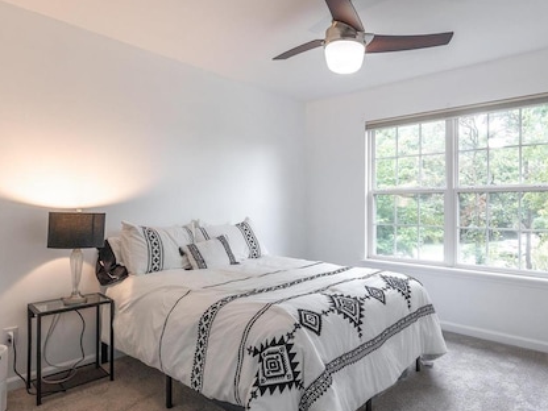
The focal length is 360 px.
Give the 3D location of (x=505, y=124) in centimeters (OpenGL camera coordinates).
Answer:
(205, 72, -293)

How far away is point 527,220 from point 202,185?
2978 mm

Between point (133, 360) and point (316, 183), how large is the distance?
2628 millimetres

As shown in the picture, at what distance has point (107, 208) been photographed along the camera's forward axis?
9.99 feet

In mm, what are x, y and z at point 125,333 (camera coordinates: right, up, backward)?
(-934, -837, -2469)

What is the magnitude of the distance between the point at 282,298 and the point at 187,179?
197 cm

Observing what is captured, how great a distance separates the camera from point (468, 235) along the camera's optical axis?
3139 mm

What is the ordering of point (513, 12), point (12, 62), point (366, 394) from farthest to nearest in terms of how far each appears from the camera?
point (12, 62)
point (513, 12)
point (366, 394)

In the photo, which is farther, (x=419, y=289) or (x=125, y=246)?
(x=125, y=246)

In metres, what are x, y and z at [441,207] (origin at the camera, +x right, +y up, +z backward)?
(1.65, -0.02, -3.32)

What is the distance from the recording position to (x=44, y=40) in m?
2.80

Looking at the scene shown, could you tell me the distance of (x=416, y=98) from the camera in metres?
3.45

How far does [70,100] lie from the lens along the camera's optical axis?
290cm

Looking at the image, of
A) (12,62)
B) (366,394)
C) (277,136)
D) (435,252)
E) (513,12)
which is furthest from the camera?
(277,136)

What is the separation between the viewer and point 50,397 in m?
2.42

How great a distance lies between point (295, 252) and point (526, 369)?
267 centimetres

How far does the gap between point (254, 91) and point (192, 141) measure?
0.97 m

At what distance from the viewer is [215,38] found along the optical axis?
2.93 m

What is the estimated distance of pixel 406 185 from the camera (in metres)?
3.62

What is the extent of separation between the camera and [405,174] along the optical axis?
364 cm

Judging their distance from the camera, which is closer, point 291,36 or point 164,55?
point 291,36

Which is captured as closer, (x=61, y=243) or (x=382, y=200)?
(x=61, y=243)

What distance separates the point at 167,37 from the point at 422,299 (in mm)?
2714
